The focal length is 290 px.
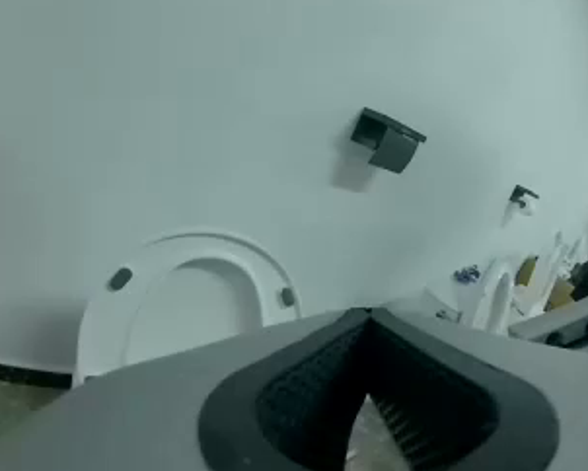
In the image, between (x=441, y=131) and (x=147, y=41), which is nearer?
(x=147, y=41)

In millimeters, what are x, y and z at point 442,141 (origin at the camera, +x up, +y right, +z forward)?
(318, 518, 898)

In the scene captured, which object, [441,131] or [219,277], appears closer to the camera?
[219,277]

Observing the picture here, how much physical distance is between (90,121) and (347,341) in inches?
27.74

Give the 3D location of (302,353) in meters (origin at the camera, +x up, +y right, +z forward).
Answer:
(-0.034, 0.002, 0.087)

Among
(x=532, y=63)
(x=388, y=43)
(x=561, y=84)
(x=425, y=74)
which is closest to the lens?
(x=388, y=43)

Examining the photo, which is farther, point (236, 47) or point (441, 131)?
point (441, 131)

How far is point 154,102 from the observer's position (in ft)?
1.945

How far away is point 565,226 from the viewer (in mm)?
1589

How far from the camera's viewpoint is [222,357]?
88mm

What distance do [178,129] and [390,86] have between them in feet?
1.914

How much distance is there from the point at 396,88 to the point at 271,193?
1.560 feet

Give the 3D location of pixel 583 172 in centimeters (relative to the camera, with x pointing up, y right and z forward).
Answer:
(33.2, 200.7, 141.7)

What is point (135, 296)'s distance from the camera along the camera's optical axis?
45.8cm

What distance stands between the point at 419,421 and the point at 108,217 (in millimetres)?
778

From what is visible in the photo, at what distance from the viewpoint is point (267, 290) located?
533mm

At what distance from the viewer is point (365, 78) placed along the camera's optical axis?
2.311 feet

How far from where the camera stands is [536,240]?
1.510 meters

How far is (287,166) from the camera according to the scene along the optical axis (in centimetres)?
77.0

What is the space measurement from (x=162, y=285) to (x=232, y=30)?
1.752ft

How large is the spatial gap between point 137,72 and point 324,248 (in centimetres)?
70.4

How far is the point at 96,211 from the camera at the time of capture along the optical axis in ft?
2.206

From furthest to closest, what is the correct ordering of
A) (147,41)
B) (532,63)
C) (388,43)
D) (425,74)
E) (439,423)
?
(532,63) > (425,74) > (388,43) > (147,41) > (439,423)
